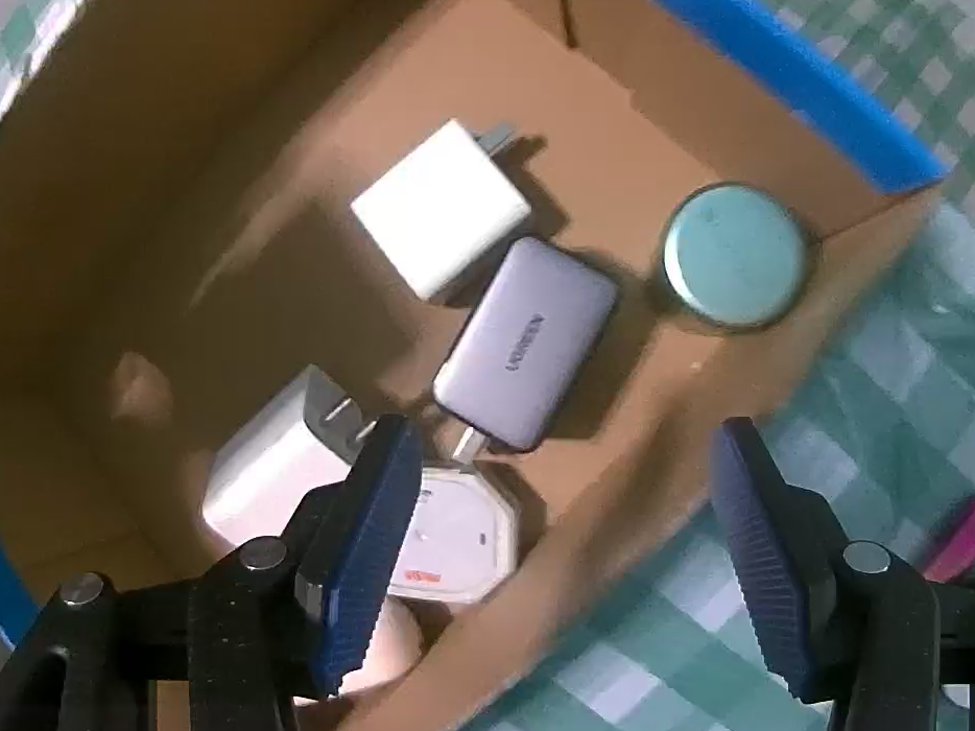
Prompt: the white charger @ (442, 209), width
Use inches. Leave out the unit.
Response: 2.0

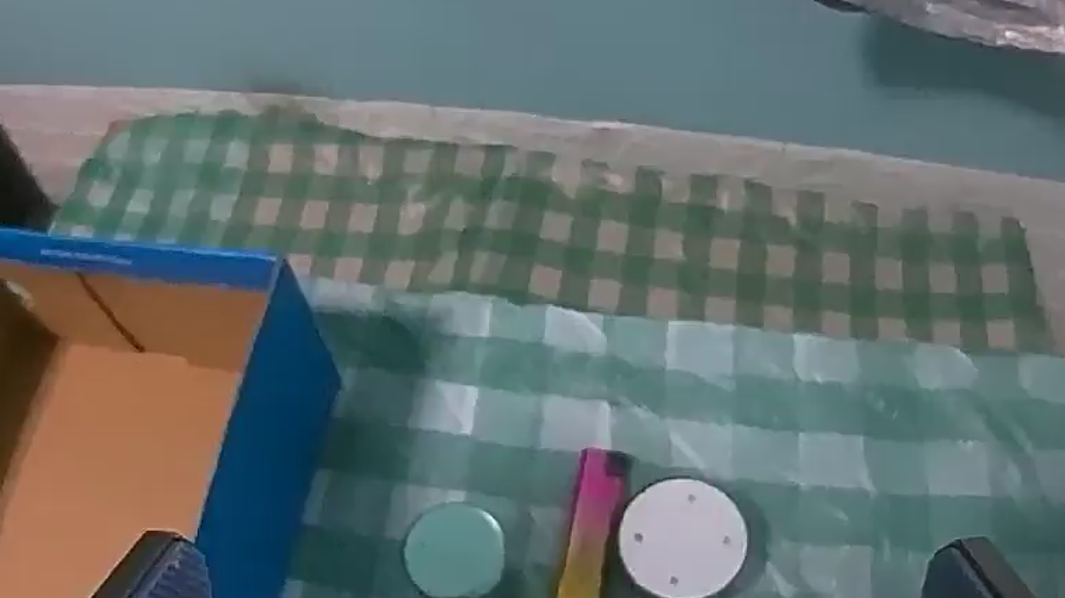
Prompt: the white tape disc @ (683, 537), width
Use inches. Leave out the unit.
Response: 2.3

